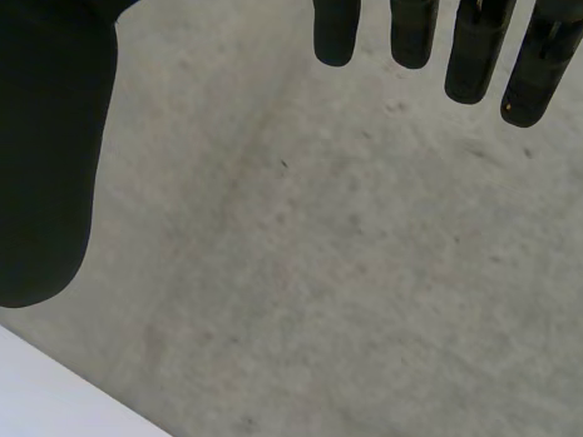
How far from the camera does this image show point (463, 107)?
2.221 ft

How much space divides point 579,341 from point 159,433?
0.589 m

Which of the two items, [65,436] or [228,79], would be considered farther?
[228,79]

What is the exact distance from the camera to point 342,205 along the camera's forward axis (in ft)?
2.287

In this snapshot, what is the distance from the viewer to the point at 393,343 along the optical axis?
26.34 inches

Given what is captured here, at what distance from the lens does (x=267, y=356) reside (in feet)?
2.294

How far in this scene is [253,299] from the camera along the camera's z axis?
709mm

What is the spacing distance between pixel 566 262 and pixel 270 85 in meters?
0.478

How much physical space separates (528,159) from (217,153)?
17.20 inches

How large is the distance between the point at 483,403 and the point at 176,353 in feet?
1.432

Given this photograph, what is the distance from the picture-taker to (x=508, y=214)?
654 mm

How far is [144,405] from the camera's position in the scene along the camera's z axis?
72.4 cm

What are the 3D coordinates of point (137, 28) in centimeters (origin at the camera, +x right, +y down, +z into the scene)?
(-23.5, -29.1, 77.5)

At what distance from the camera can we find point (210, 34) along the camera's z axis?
753mm

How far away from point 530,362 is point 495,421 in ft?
0.302

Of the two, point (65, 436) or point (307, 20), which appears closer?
point (65, 436)

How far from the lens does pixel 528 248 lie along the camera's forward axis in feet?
2.117

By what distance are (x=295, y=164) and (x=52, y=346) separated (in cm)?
45.9

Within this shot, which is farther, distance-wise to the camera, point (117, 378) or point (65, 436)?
point (117, 378)

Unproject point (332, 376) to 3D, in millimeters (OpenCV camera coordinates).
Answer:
(58, 221, 680)

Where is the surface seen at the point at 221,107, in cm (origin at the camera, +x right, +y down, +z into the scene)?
(-10.3, -16.4, 74.1)
